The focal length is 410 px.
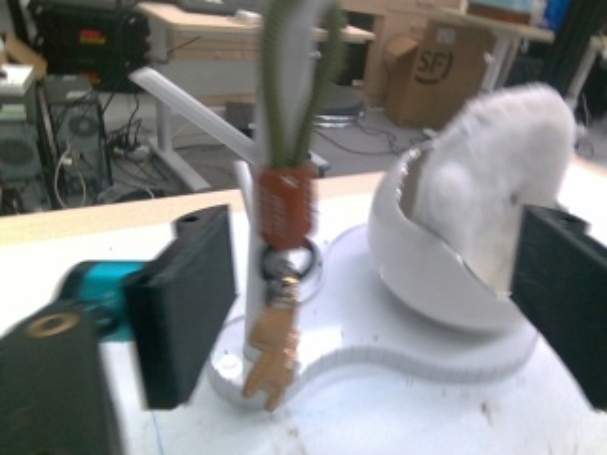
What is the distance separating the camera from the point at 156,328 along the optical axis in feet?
0.233

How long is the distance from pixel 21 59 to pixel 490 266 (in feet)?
7.639

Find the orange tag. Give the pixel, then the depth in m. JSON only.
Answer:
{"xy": [285, 207], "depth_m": 0.166}

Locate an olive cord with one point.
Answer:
[325,61]

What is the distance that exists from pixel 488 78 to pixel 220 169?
1.484 m

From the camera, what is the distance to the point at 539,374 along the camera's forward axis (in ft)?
0.855

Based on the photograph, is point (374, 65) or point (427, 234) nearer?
point (427, 234)

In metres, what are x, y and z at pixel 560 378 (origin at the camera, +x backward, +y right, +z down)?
(-0.259, 0.171, 0.101)

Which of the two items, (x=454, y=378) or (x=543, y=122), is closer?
(x=543, y=122)

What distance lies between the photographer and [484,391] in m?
0.245

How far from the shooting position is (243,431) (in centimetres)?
21.3

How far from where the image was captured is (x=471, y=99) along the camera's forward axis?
2.555 metres

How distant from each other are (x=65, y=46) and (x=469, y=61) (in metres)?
2.246

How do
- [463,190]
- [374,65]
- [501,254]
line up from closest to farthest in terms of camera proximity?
[463,190]
[501,254]
[374,65]

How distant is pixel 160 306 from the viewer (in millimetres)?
70

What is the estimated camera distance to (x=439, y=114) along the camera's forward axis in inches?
103.12

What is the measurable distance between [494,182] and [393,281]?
0.083 metres

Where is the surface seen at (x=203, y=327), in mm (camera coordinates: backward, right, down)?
(-85, -20, 20)

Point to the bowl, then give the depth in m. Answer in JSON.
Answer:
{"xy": [439, 285], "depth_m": 0.227}

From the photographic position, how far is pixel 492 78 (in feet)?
6.886
